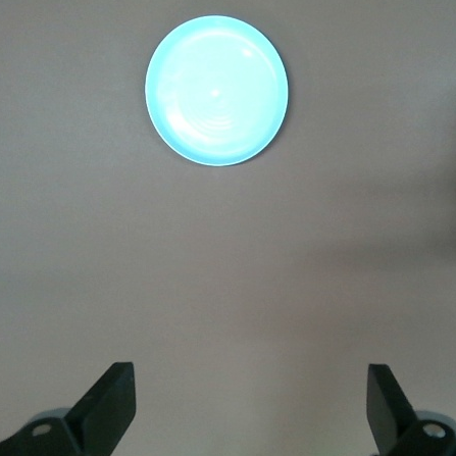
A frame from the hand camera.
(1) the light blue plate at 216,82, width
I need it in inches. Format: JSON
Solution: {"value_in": 7.2}
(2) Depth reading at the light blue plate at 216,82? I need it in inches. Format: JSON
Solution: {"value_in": 20.4}
